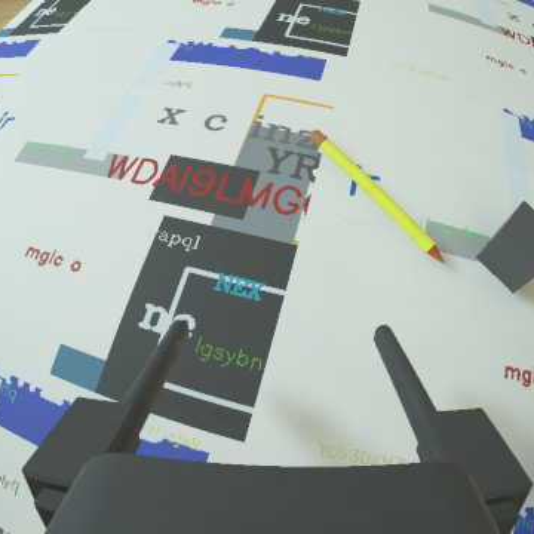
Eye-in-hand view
**Question:** The pen: offset from the fingertips, in the hand frame? Use centimetres. Use a full sentence.
**Answer:** The fingertips will meet the pen after a gripper-frame move of 5.3 cm to the right, 5.1 cm up and 7.1 cm forward.

**Question:** The cube: offset from the fingertips, in the hand frame? Use centimetres. Use a full sentence.
**Answer:** The fingertips will meet the cube after a gripper-frame move of 12.1 cm to the right, 3.1 cm up and 2.6 cm forward.

**Question:** The point at (257,146): offset from the fingertips, in the hand frame? Use centimetres. Use a full sentence.
**Answer:** The fingertips will meet the point at (257,146) after a gripper-frame move of 1.6 cm to the left, 7.8 cm up and 10.0 cm forward.

**Question:** The point at (338,146): offset from the fingertips, in the hand frame? Use centimetres. Use a full sentence.
**Answer:** The fingertips will meet the point at (338,146) after a gripper-frame move of 3.4 cm to the right, 7.8 cm up and 10.3 cm forward.

**Question:** The point at (236,255): offset from the fingertips, in the hand frame? Use centimetres. Use a full sentence.
**Answer:** The fingertips will meet the point at (236,255) after a gripper-frame move of 2.4 cm to the left, 2.0 cm up and 5.1 cm forward.

